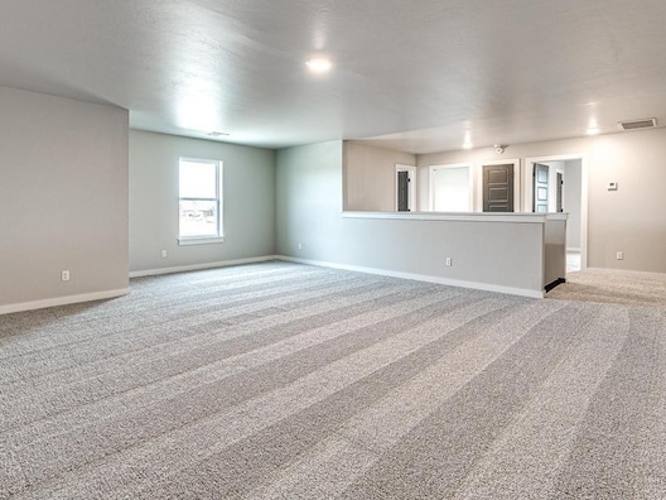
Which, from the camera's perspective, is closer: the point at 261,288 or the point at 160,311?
the point at 160,311

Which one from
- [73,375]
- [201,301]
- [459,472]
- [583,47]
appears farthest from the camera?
[201,301]

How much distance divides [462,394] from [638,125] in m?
6.15

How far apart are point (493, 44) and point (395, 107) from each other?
2167 millimetres

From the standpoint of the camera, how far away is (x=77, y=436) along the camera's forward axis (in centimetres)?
214

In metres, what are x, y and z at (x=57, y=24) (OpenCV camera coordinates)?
(-1.95, -1.59, 2.90)

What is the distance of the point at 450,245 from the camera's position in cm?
637

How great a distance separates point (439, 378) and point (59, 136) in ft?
15.9

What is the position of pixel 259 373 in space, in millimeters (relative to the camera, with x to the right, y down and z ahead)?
(-512, 847, 2948)

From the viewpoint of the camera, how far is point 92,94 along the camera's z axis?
4.65m

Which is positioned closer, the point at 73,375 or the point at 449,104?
the point at 73,375

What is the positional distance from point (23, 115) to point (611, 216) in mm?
8691

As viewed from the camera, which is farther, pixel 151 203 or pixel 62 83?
pixel 151 203

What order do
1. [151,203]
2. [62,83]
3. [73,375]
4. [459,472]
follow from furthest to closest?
[151,203] → [62,83] → [73,375] → [459,472]

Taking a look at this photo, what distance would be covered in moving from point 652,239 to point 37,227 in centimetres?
881

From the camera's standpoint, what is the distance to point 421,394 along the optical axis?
263 centimetres

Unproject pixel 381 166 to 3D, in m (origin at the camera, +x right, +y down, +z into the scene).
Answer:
(1.01, -1.76, 8.91)

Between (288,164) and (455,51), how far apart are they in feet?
18.3

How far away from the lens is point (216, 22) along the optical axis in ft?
9.45

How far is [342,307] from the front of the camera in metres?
4.88

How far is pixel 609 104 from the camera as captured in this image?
5.30 m

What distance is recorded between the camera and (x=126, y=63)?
369 cm

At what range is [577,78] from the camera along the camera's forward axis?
429cm
